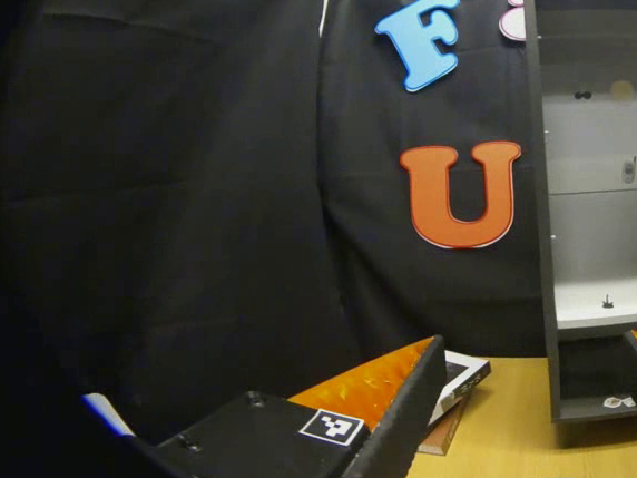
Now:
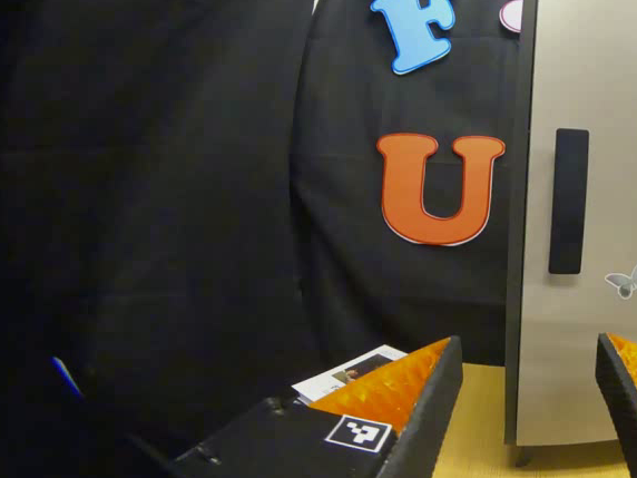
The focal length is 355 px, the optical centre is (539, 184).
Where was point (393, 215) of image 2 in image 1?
[423, 224]
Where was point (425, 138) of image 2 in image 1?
[445, 149]
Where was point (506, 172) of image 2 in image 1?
[528, 172]
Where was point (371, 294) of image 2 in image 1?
[410, 301]
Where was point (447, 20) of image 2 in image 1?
[450, 35]
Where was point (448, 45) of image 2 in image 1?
[454, 59]
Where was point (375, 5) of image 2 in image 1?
[379, 27]
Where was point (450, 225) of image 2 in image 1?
[478, 228]
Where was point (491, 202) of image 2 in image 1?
[515, 202]
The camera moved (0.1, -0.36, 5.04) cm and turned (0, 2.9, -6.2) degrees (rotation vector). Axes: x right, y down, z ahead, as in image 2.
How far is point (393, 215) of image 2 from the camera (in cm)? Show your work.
Same point in image 1: (423, 224)
Lens distortion: too large to triangulate
Estimated depth ≈ 75.3 cm
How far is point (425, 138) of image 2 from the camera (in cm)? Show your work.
Same point in image 1: (445, 149)
Lens distortion: too large to triangulate
Estimated depth ≈ 75.9 cm
